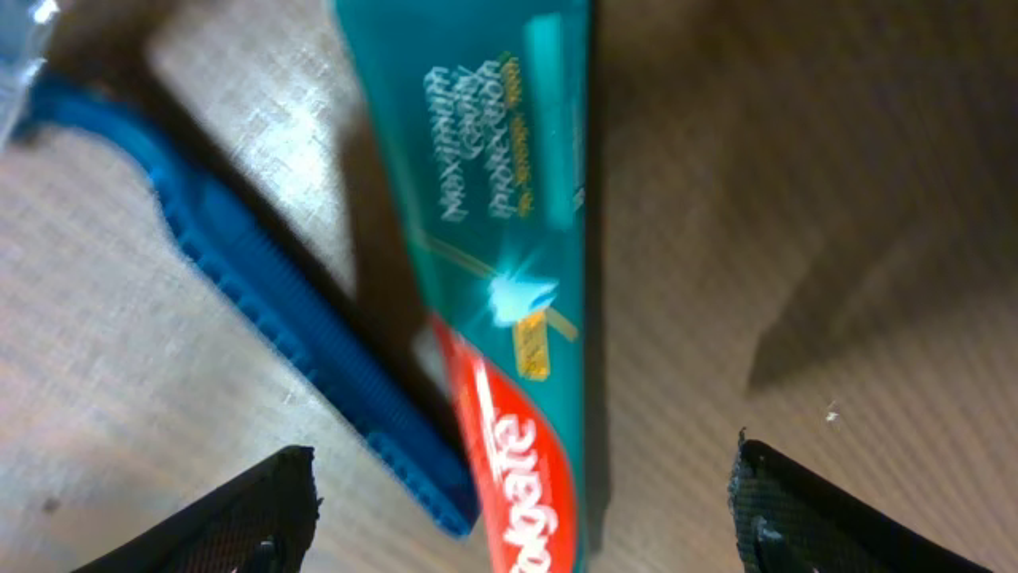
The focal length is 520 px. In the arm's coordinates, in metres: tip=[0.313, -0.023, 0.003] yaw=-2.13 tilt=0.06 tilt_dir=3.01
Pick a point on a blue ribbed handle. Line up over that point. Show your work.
Blue ribbed handle: at (225, 241)
Going straight down, the gripper lands at: (507, 470)
Error right in the picture ≈ -0.045 m
Error up in the picture ≈ 0.042 m
Picture right, in the arm's axes = (cos(yaw), sin(yaw)) = (cos(-2.13), sin(-2.13)) = (-0.531, -0.848)
Picture up, in the arm's axes = (-sin(yaw), cos(yaw)) = (0.848, -0.531)
Move = error right · picture right + error up · picture up = -0.045 · (-0.531, -0.848) + 0.042 · (0.848, -0.531) = (0.060, 0.016) m
Target = tip + move = (0.313, -0.023) + (0.060, 0.016) = (0.373, -0.007) m
Distance to move = √(0.060² + 0.016²) = 0.062 m
Lined up to begin with (within 0.02 m)? 0.062 ≥ 0.02, so no
